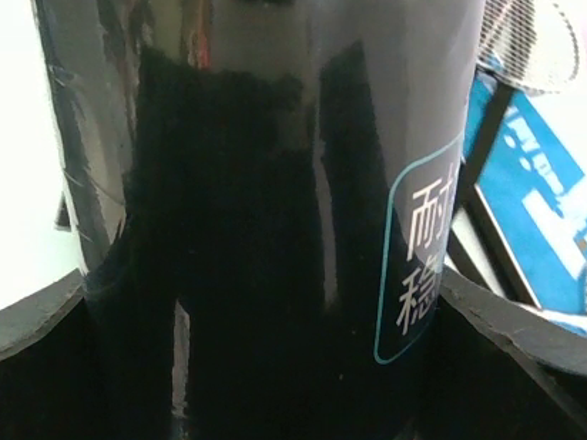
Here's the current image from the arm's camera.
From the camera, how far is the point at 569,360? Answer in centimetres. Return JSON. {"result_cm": 7.2}
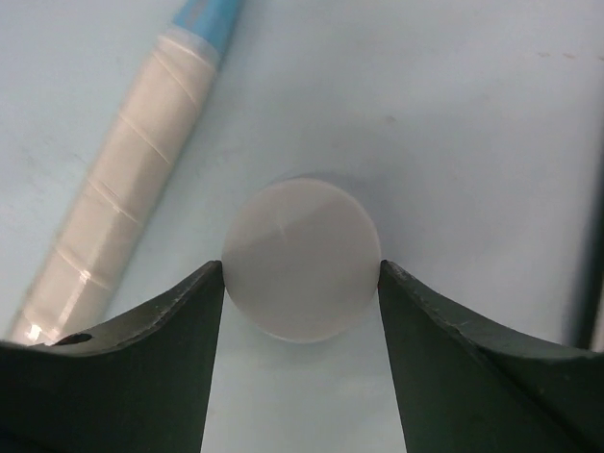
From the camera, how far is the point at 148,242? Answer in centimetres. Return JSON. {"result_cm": 15.2}
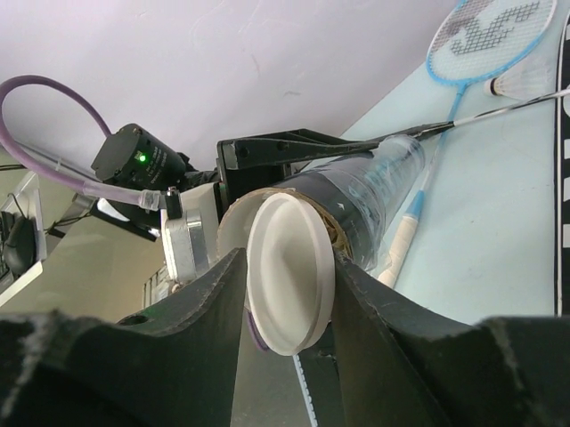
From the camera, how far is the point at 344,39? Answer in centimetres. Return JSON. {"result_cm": 66.8}
